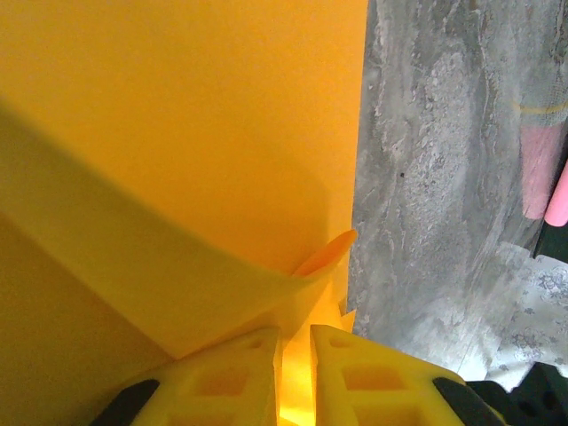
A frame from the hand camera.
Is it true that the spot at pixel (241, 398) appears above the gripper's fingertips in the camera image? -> no
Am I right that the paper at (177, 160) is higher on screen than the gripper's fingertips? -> yes
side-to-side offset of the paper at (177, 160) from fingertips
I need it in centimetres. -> left 1.9
